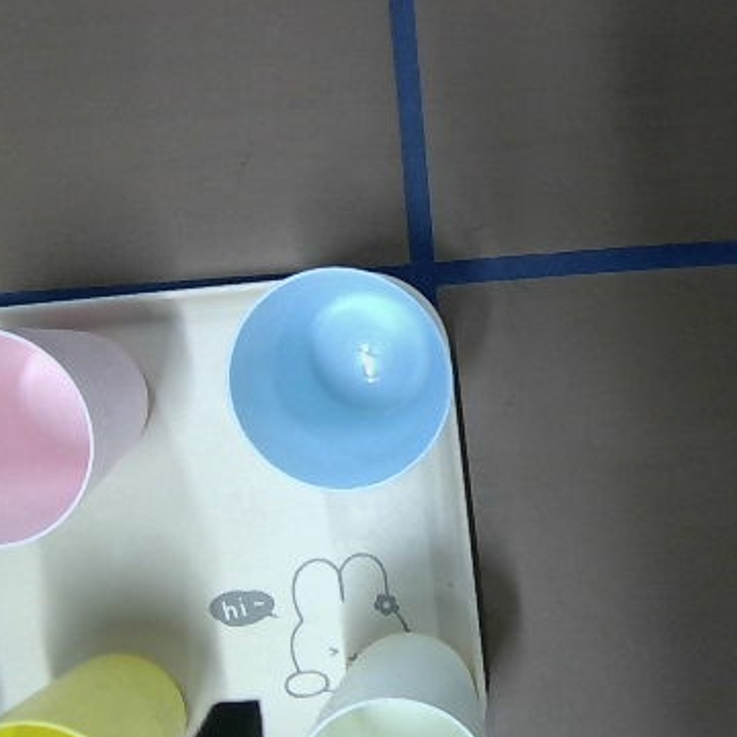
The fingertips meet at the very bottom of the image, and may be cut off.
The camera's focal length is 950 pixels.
Q1. Which side would I find the blue cup at (x=340, y=369) on relative to my fingers, left or right? Answer in a sentence.
A1. The blue cup at (x=340, y=369) lies to the gripper's left.

Q2. How far to go forward till I'm level with the blue cup at (x=340, y=369), in centimetres? No need to be exact. Answer in a sentence.
A2. The axial distance from the jaws to the blue cup at (x=340, y=369) is 25 cm.

Q3. What's the tool-frame vertical offset between the gripper's line and the blue cup at (x=340, y=369), in centimetres? No need to be exact. Answer in a sentence.
A3. The gripper's vertical error to the blue cup at (x=340, y=369), expressed in its own frame, is 3 cm up.

